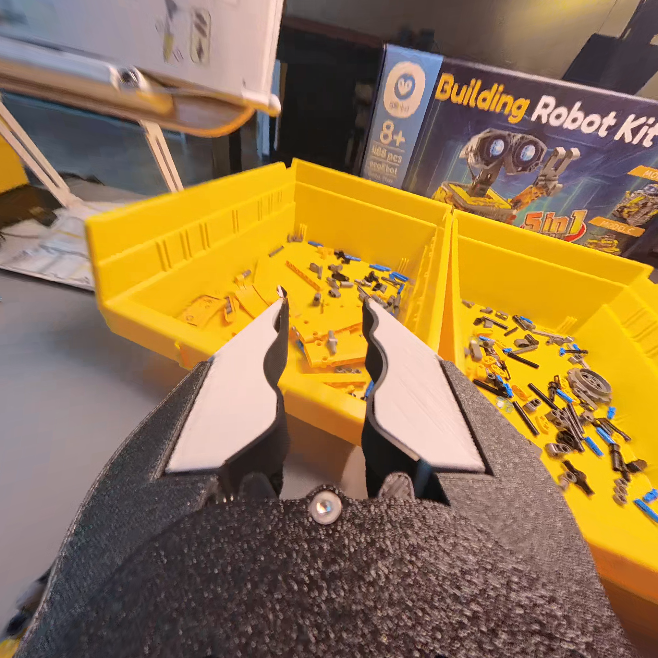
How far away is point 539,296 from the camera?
337 mm

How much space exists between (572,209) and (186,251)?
0.387 metres

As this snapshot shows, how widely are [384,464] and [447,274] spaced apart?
174 mm

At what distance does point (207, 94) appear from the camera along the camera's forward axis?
0.183 meters

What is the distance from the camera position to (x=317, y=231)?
402 mm

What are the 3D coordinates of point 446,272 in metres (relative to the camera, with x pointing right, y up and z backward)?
(0.091, 0.044, -0.213)

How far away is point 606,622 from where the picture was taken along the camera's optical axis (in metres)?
0.042

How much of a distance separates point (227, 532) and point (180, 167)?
130.76 inches

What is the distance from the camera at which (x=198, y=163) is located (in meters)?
2.813

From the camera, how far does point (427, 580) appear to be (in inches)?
1.69

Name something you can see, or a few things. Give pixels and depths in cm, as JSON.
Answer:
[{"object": "kit box", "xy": [534, 142], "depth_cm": 27.6}]

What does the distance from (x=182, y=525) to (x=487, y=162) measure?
15.15 inches

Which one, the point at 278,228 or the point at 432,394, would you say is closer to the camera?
the point at 432,394

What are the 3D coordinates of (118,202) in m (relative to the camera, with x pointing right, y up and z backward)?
(-0.266, 0.160, -0.349)

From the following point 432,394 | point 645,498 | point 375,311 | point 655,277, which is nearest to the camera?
point 432,394

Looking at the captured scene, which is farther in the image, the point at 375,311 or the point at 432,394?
the point at 375,311

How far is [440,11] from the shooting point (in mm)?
1263

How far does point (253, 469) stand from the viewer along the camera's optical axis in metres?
0.067
